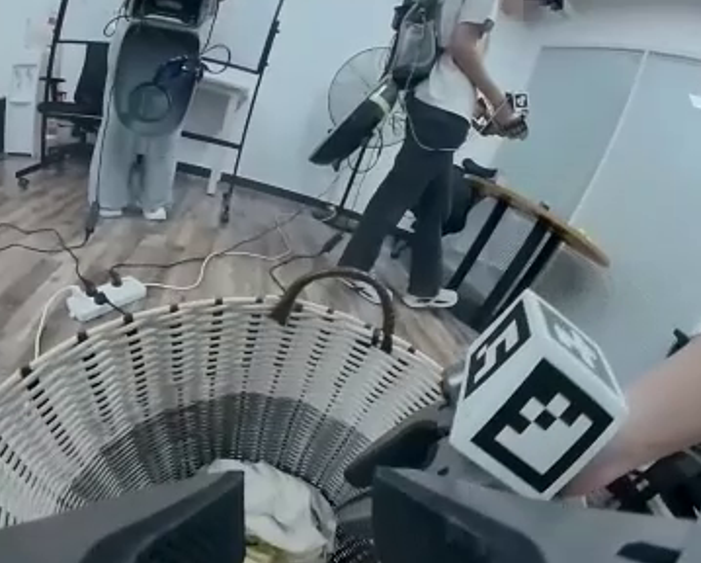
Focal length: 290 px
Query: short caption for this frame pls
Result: Gripper over a woven basket in a workroom
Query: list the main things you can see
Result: woven basket, crumpled cloth, power strip, fan, table, people, marker cube
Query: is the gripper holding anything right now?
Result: No, the jaws are open with nothing gripped between them.
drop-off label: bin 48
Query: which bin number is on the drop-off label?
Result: bin 48
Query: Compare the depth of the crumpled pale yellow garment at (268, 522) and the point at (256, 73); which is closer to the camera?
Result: the crumpled pale yellow garment
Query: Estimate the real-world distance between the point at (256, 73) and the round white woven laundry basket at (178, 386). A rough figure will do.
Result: about 1801 millimetres
